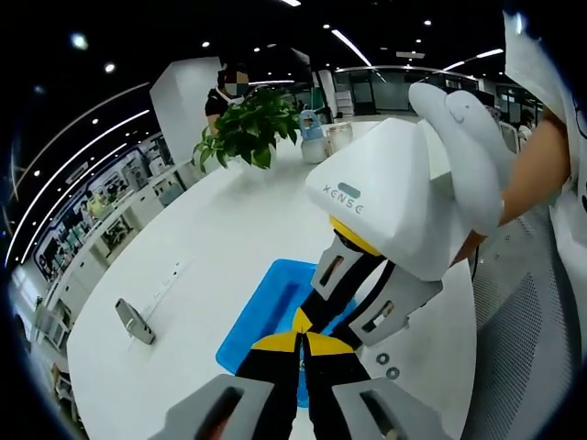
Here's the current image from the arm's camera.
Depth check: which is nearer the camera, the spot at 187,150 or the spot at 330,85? the spot at 187,150
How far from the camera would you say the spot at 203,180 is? 0.935 m
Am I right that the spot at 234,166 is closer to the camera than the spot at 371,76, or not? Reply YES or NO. YES
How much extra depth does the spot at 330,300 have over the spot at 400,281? 0.036 m
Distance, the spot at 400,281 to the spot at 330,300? 0.055 m
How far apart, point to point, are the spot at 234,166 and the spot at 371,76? 5.006 m
